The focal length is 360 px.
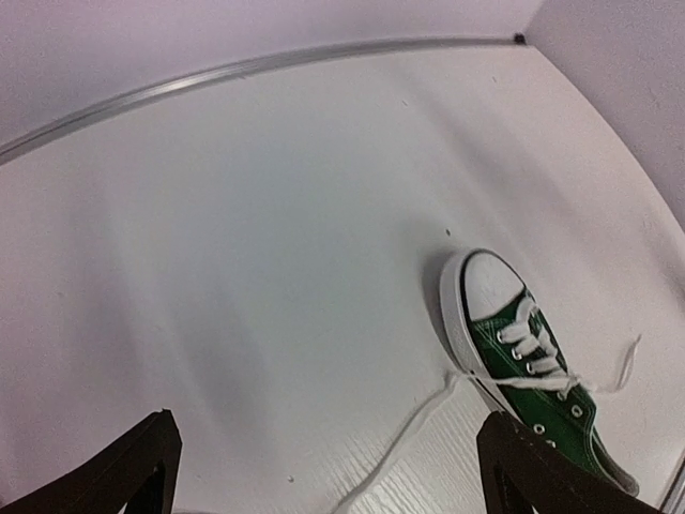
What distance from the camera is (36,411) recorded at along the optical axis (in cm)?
18.8

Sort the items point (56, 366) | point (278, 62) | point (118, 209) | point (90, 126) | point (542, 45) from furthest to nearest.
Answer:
point (542, 45) → point (278, 62) → point (90, 126) → point (118, 209) → point (56, 366)

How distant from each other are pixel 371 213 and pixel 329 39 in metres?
0.286

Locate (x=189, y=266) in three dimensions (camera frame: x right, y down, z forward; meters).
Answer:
(-0.111, 0.012, 0.266)

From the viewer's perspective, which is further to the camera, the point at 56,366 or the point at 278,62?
the point at 278,62

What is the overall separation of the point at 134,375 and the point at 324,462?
147 mm

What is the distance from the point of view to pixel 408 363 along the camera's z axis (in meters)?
0.268

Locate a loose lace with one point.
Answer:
(407, 439)

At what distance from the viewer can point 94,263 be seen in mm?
248

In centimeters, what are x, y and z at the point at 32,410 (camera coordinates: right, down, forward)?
(-22.3, 11.8, 18.8)

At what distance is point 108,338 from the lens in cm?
22.8

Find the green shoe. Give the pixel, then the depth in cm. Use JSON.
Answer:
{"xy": [541, 398], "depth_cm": 22.7}

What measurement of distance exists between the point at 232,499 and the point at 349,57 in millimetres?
485

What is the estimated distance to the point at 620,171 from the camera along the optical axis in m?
0.477

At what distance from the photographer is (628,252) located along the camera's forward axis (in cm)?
39.2

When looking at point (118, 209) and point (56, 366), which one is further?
point (118, 209)

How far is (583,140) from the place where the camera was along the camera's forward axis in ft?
1.581

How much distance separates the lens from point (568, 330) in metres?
0.313

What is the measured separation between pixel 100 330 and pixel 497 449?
26.2cm
